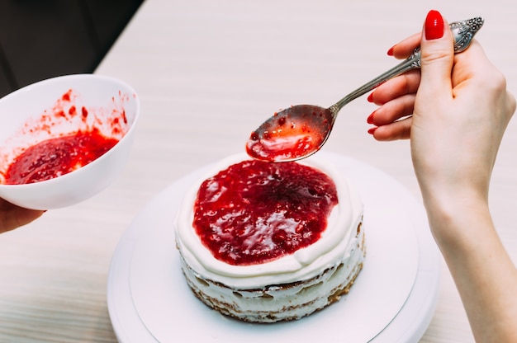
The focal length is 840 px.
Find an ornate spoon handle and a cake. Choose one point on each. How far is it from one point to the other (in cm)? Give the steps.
Ornate spoon handle: at (414, 59), depth ~ 58.9 cm
Cake: at (270, 238), depth ~ 59.8 cm
Gap in the image plane ~ 16.1 cm
Depth gap = 59.8 - 58.9 = 0.9 cm
Distance = sqrt(gap in the image plane**2 + depth gap**2) = sqrt(16.1**2 + 0.9**2) = 16.1 cm
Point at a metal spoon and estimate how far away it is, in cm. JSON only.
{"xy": [320, 121], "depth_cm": 64.5}
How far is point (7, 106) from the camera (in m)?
0.654
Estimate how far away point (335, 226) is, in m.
0.601
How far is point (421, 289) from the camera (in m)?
0.596
